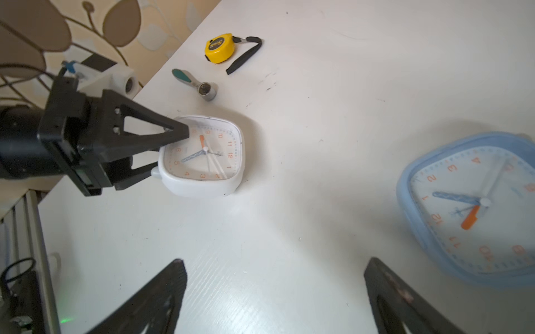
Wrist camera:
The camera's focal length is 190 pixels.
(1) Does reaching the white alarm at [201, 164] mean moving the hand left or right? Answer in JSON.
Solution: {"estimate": "left"}
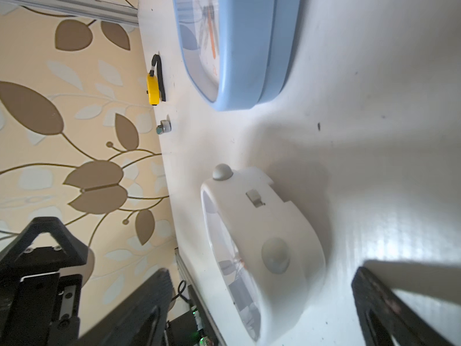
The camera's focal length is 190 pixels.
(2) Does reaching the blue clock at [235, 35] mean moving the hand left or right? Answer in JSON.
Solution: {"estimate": "left"}
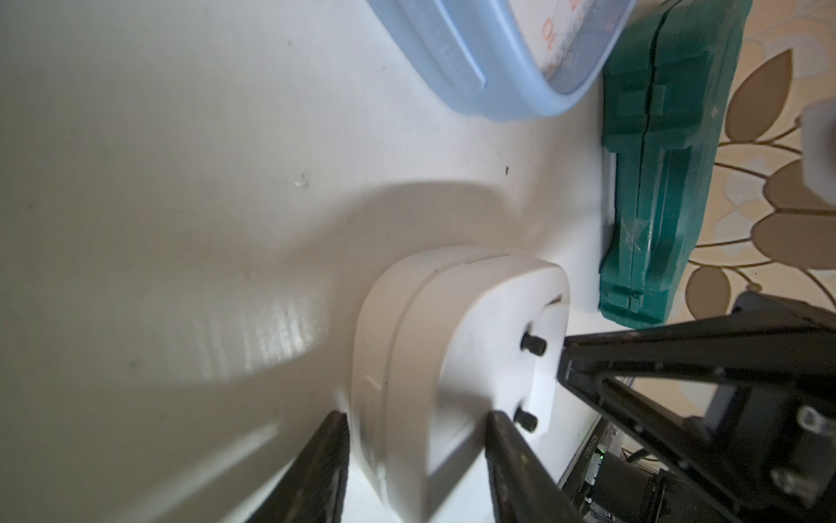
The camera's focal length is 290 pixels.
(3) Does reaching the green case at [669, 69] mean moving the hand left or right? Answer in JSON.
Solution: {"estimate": "right"}
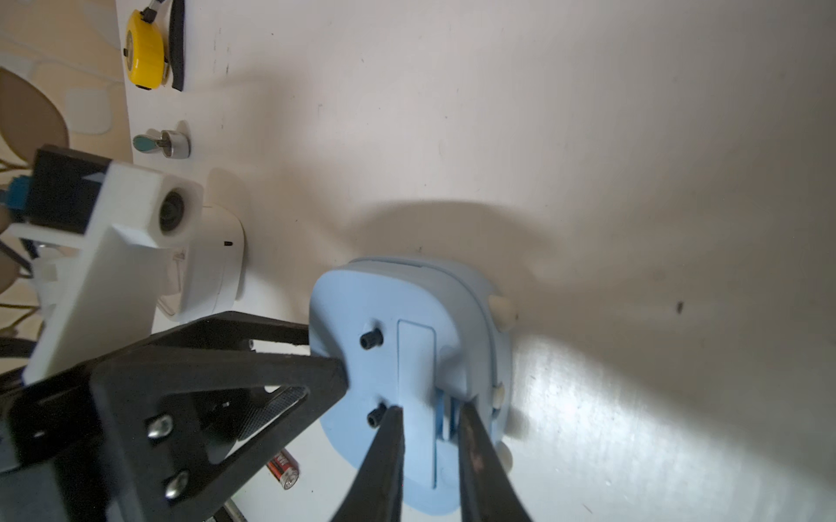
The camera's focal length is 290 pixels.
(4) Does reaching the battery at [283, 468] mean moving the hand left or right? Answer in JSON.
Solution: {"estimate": "left"}
